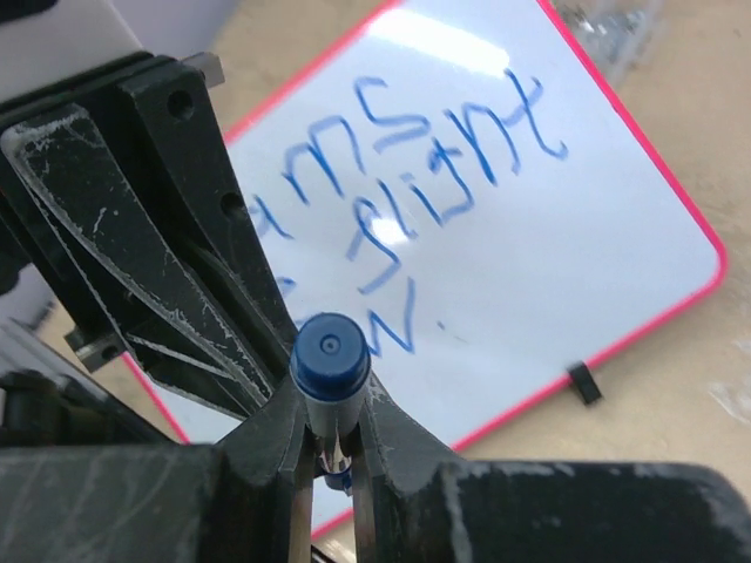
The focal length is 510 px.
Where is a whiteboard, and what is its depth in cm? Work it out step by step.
Location: (478, 216)
Edges: (338, 45), (569, 365)
Size in the image = √((569 - 338)² + (365 - 45)²) = 395 px
True size ≈ 28.3 cm
Distance = focal length · true size / size in the image = 510 · 28.3 / 395 = 36.5 cm
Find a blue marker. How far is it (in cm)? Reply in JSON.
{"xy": [329, 360], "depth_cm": 8.3}
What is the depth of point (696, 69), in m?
0.437
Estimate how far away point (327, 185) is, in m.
0.373
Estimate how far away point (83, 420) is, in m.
0.536
